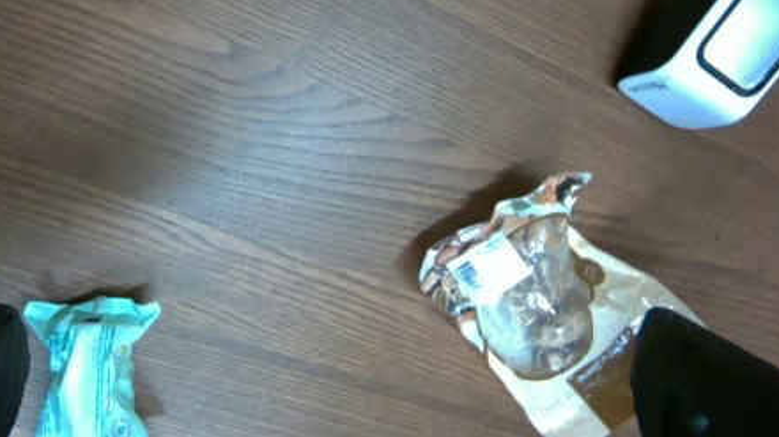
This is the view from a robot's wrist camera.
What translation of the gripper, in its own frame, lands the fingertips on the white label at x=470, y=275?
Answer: Right: 11.0 cm / down: 20.9 cm / forward: 26.8 cm
